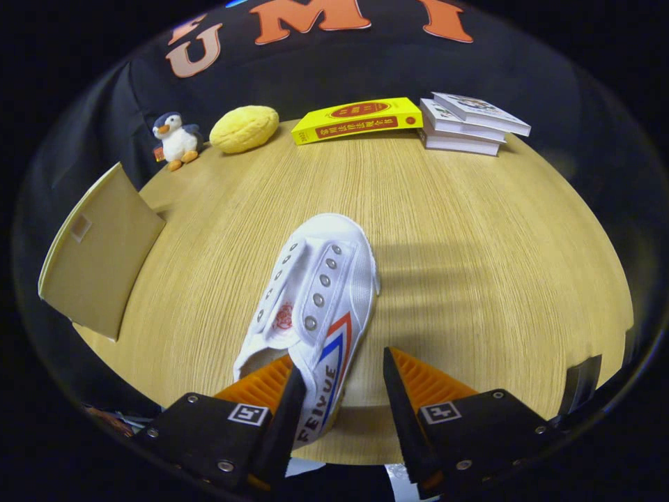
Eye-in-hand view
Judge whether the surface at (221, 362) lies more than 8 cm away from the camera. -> yes
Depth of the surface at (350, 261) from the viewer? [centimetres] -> 17.0 cm
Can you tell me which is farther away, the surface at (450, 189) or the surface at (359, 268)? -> the surface at (450, 189)
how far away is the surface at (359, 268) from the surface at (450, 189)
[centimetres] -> 20.8 cm
